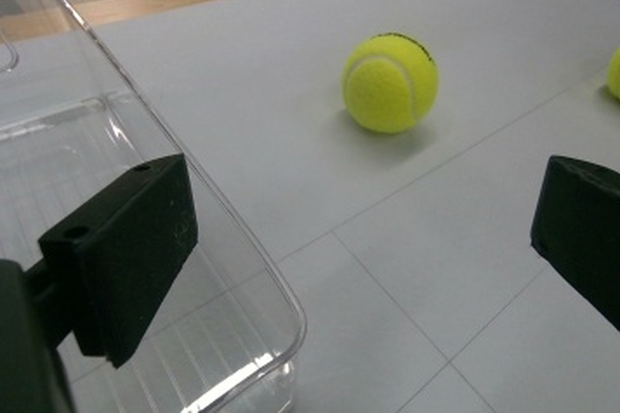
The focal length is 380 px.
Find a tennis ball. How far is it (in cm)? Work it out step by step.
Location: (389, 72)
Opposite edges: (389, 33), (389, 132)
Apparent size = 132 - 33 = 99 px
Real size ~ 6.2 cm
Distance from the camera = focal length * real size / apparent size = 380 * 6.2 / 99 = 23.8 cm
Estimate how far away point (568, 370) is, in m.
0.179
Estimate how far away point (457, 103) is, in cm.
30.9
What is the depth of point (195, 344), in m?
0.165
